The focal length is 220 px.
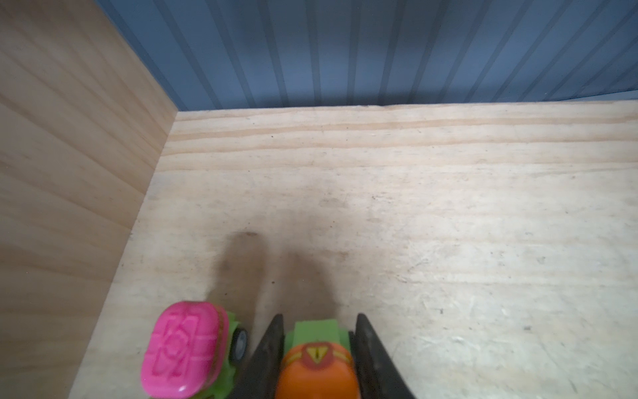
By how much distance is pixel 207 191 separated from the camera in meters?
0.15

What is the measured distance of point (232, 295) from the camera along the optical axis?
12.0 centimetres

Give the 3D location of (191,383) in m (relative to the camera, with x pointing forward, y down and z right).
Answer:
(0.077, 0.059, -0.044)

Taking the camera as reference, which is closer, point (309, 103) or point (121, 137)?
point (121, 137)

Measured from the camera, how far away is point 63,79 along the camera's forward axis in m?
0.10

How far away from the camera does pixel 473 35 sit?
321 mm

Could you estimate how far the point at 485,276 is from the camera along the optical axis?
11.5cm

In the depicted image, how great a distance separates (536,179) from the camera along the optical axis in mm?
135

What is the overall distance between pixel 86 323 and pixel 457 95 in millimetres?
533

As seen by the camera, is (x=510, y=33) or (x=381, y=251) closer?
(x=381, y=251)

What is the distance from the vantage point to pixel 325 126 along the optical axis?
0.16 metres

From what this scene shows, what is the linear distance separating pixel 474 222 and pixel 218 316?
0.450ft

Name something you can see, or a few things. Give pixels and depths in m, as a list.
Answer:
- orange-topped car [316,366]: 0.069 m

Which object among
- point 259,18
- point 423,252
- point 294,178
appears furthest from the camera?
point 259,18

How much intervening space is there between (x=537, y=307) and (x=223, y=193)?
18.0 centimetres

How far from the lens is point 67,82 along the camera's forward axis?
105 mm

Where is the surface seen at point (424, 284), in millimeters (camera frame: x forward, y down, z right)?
(116, 41, 54)

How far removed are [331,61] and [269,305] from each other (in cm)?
33.0
